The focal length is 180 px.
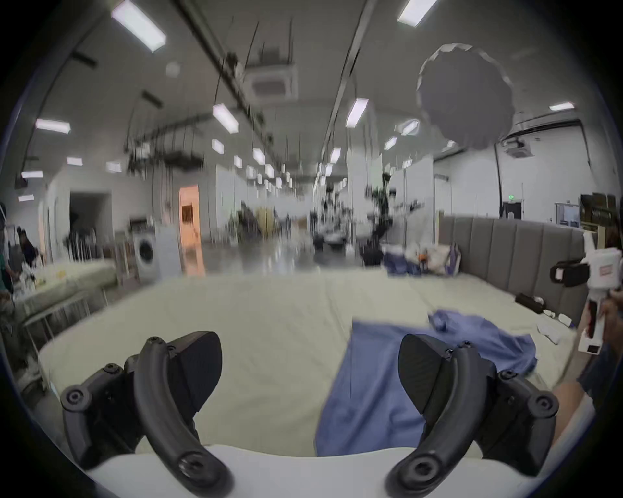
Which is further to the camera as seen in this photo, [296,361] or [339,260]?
[339,260]

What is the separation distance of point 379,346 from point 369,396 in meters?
0.167

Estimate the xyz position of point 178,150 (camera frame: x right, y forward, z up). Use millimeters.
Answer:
(-4743, 4830, 3566)

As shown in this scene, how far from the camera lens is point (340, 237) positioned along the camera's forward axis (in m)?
4.507

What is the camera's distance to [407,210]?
2516mm

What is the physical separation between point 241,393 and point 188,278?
1008mm

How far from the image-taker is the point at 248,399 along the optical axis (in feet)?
0.907

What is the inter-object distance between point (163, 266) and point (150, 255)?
270mm

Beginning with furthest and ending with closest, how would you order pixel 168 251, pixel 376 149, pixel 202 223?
1. pixel 202 223
2. pixel 376 149
3. pixel 168 251

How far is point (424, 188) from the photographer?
2632 mm

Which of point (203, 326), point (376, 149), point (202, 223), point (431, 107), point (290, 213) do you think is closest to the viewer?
point (203, 326)

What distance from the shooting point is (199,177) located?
6.182m

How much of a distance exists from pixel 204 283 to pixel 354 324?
0.874 meters

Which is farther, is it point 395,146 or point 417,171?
point 395,146

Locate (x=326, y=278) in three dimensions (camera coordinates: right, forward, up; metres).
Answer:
(0.085, 1.019, -0.161)

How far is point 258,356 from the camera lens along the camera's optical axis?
415 millimetres

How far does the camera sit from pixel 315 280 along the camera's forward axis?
3.284 ft

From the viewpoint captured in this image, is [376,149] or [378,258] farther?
[376,149]

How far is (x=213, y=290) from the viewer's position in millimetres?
867

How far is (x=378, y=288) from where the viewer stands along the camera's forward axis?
84.5 cm

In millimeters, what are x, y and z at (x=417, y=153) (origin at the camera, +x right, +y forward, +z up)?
(4748, 6658, 4313)

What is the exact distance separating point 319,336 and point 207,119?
5.681 metres

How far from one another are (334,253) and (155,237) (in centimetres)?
356.8
